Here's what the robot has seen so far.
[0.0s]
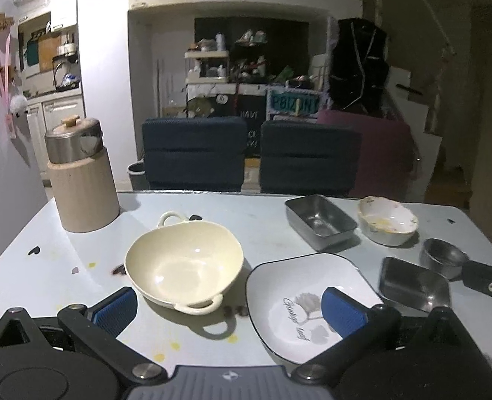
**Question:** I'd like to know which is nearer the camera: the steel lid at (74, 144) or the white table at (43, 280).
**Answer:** the white table

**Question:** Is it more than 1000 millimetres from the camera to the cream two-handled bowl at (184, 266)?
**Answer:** no

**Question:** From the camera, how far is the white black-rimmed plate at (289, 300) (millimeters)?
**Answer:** 402 millimetres

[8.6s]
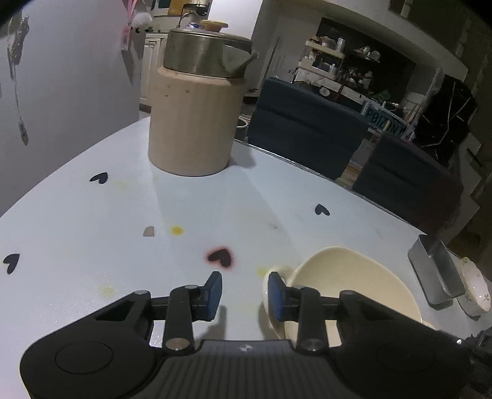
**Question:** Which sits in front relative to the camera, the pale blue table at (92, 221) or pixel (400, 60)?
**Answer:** the pale blue table at (92, 221)

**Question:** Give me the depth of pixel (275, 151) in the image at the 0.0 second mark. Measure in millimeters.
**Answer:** 992 millimetres

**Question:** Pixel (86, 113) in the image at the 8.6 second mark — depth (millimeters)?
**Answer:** 631 millimetres

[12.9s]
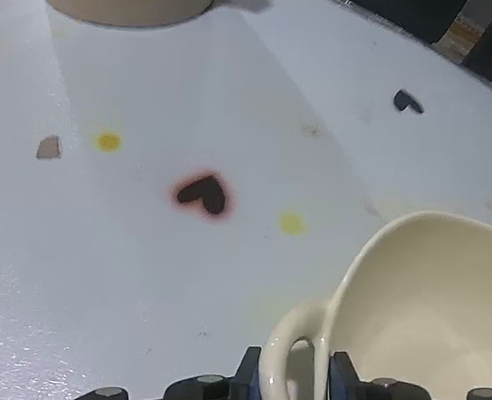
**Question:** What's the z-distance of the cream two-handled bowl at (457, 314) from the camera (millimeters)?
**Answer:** 210 millimetres

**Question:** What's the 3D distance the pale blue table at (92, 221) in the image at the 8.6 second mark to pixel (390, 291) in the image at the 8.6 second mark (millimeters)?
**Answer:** 361 millimetres

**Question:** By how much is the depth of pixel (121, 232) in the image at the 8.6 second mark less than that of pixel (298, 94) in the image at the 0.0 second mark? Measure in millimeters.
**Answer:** 1725 millimetres

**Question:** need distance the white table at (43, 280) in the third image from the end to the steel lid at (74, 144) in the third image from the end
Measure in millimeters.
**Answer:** 262 millimetres

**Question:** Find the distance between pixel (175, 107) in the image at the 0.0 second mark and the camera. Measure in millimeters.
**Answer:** 2451 millimetres

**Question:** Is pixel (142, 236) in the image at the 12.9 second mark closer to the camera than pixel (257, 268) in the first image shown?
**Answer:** yes

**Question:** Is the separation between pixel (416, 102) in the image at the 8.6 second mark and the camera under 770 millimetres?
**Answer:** no

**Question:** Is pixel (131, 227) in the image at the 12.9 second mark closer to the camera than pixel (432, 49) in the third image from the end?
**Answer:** yes

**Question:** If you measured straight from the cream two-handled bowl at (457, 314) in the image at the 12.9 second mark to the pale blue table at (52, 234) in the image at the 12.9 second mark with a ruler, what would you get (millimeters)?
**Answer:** 206 millimetres

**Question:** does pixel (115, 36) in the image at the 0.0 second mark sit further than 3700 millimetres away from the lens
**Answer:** no

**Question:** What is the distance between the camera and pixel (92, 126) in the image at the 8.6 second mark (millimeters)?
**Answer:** 693 millimetres

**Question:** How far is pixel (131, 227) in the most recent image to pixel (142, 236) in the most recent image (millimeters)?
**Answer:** 8 millimetres

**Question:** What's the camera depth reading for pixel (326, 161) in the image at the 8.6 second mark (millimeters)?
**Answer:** 774 millimetres

